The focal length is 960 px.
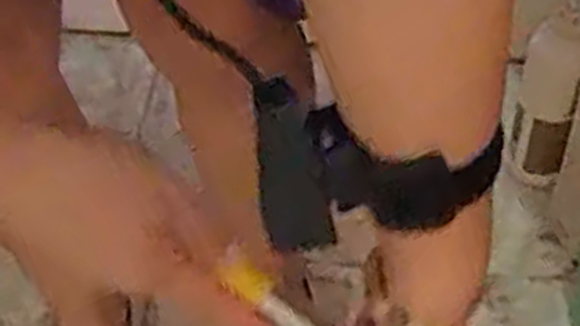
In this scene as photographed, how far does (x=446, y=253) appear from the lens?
397 mm

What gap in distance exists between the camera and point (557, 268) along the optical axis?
92.7 centimetres

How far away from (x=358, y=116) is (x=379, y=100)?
0.02 m

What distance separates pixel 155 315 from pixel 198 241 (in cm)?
49.8

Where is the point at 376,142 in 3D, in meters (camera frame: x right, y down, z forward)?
(0.035, -0.008, 0.382)

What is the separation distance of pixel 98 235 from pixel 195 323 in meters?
0.52

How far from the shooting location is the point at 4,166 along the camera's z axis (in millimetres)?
375

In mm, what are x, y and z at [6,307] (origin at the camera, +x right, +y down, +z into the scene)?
(-271, 139, 953)

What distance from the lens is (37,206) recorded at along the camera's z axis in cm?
38.7

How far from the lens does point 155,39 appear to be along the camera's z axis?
24.64 inches

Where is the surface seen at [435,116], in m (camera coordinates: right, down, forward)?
(0.054, -0.017, 0.349)

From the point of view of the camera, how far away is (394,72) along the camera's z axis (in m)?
0.34

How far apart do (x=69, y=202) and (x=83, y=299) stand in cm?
53.0

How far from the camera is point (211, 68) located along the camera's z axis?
621 mm

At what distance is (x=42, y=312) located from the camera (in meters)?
0.95

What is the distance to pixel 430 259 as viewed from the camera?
0.40 meters
